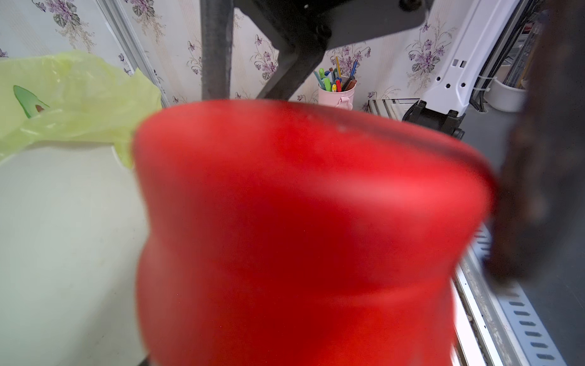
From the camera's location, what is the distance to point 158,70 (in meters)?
0.697

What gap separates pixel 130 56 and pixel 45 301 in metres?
0.805

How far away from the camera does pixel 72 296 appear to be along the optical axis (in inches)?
3.67

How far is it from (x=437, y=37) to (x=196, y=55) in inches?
27.64

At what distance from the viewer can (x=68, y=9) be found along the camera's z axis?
1.635 ft

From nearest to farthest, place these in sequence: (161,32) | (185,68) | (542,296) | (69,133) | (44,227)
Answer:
(44,227), (69,133), (542,296), (161,32), (185,68)

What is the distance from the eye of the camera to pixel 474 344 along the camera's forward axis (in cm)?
27.7

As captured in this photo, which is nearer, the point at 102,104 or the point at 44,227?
the point at 44,227

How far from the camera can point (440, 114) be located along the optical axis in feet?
1.227

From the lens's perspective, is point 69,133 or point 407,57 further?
point 407,57

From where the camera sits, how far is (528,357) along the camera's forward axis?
0.266m

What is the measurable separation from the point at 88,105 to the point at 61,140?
1.10 inches

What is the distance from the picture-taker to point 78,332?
100 mm

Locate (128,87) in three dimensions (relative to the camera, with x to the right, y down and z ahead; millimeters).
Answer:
(-118, -65, 151)

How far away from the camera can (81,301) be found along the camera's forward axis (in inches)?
3.84

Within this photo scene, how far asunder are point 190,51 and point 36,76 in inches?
21.79

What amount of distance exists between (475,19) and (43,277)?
1.623 ft

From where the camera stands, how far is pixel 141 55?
0.658 m

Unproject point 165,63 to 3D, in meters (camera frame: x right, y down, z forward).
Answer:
(-0.412, -0.363, 0.679)

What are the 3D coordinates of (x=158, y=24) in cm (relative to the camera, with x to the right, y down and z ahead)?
(-38.8, -43.0, 60.9)

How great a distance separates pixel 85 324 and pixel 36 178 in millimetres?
69

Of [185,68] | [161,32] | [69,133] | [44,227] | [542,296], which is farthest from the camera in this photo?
[185,68]

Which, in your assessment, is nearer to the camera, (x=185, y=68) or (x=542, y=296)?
(x=542, y=296)
